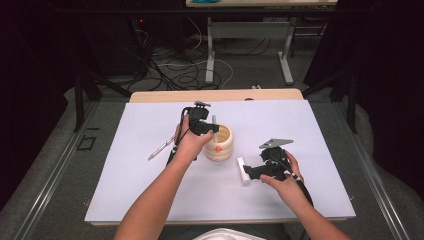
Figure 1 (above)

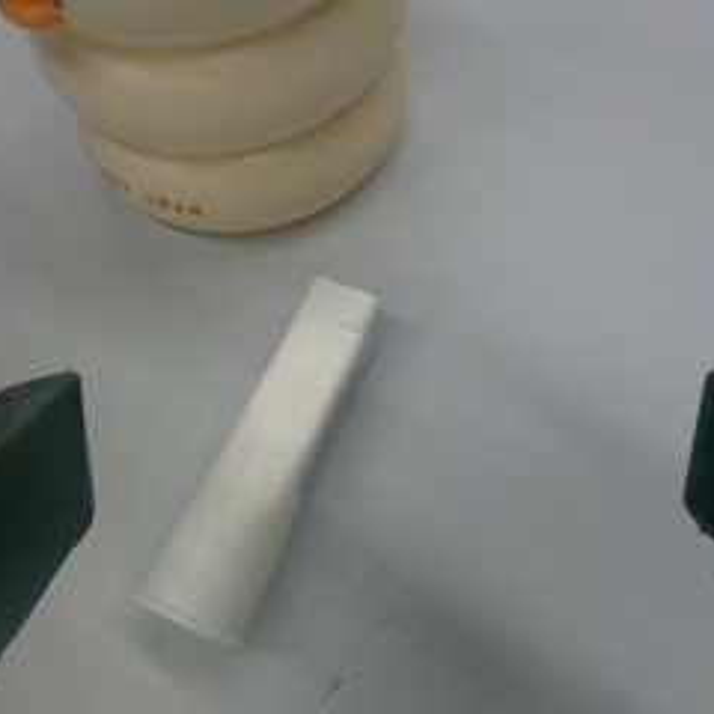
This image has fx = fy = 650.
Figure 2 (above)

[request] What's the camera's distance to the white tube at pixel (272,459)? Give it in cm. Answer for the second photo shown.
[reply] The white tube at pixel (272,459) has a depth from the camera of 14.3 centimeters.
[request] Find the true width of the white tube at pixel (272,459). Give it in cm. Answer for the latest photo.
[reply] The breadth of the white tube at pixel (272,459) is about 2.0 centimeters.
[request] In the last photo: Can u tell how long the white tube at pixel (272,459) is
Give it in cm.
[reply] In the real world, the longest dimension of the white tube at pixel (272,459) is about 8.5 centimeters.
